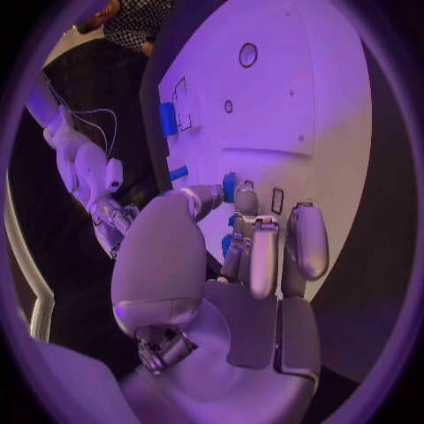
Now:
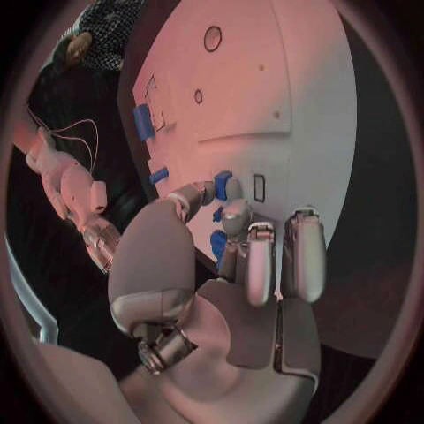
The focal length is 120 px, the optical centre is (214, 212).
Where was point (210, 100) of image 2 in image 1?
[240, 112]
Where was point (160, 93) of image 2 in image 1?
[189, 95]
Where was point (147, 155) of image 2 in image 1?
[166, 152]
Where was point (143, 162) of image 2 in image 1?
[161, 158]
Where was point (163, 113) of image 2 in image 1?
[191, 115]
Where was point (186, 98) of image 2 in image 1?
[216, 105]
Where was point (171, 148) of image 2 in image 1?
[194, 150]
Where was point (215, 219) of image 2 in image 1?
[230, 224]
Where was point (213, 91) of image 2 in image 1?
[243, 104]
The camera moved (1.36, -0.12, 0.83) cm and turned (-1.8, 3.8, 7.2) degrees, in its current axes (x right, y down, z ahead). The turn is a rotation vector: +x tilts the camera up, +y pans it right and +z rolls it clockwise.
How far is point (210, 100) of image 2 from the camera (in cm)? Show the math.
In image 1: (240, 112)
Lens distortion: too large to triangulate
Estimated depth ≈ 10.4 cm
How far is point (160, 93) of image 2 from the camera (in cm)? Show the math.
In image 1: (189, 95)
Lens distortion: too large to triangulate
Estimated depth ≈ 13.2 cm
